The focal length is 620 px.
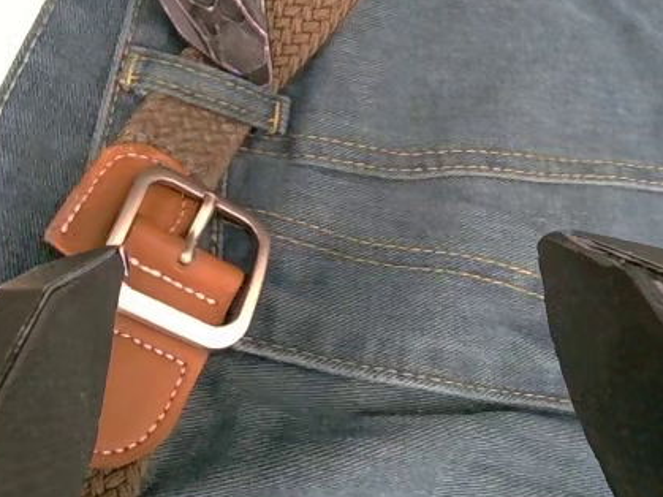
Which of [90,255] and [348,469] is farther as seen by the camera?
[348,469]

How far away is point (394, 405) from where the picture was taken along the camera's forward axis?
0.606 ft

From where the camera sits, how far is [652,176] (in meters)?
0.232

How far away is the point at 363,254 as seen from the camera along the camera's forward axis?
198mm

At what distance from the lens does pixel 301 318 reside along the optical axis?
0.187m

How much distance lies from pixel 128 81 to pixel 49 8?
1.42 inches

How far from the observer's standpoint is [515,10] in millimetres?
239

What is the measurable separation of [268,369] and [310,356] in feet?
0.042

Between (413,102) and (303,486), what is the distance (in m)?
0.129

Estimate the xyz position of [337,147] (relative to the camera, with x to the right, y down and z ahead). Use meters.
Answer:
(0.002, -0.033, 0.205)

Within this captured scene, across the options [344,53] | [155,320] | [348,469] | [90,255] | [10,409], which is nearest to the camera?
[10,409]

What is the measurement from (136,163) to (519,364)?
0.127m

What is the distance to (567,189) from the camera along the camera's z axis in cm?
22.2

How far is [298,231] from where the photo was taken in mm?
195

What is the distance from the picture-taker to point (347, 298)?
192 mm

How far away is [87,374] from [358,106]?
0.147m

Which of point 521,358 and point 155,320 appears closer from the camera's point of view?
point 155,320

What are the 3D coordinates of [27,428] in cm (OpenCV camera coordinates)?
(-3.3, 2.0, 6.8)

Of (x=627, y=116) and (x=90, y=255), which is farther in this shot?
(x=627, y=116)

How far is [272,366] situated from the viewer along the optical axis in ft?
0.594

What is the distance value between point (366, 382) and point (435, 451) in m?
0.027

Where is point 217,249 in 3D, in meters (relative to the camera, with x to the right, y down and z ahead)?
(-0.032, 0.000, 0.176)

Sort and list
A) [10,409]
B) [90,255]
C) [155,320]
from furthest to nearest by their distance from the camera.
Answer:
1. [155,320]
2. [90,255]
3. [10,409]
